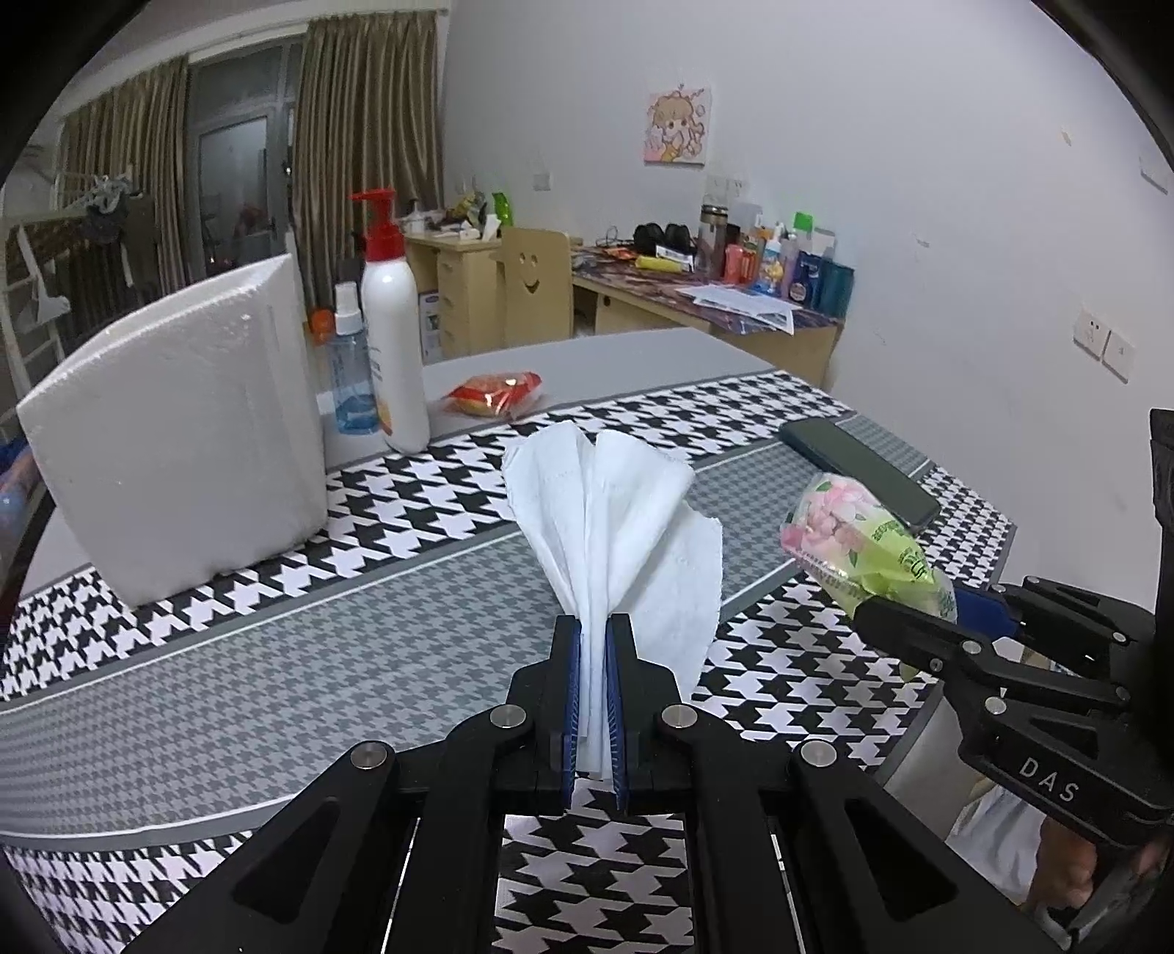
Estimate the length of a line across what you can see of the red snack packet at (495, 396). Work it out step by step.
Physical span ≈ 7.7 cm
Edges: (449, 399), (537, 394)
Span in pixels = √((537 - 449)² + (399 - 394)²) = 88 px
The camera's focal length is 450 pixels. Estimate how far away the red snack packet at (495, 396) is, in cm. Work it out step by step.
Depth = focal length · physical span / span in pixels = 450 · 7.7 / 88 = 39.4 cm
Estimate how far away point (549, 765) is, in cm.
7.1
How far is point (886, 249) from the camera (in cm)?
80.5
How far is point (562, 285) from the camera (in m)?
0.992
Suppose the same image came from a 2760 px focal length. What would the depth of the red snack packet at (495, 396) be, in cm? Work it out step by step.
Depth = focal length · physical span / span in pixels = 2760 · 7.7 / 88 = 241.5 cm
